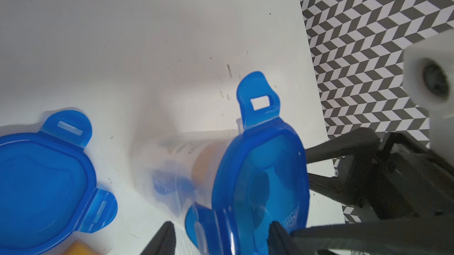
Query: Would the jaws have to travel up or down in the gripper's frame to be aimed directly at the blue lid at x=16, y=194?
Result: Down.
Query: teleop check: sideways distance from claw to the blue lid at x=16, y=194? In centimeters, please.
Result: 14.9 centimeters left.
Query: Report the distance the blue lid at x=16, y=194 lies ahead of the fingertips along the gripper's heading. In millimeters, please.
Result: Approximately 42 millimeters.
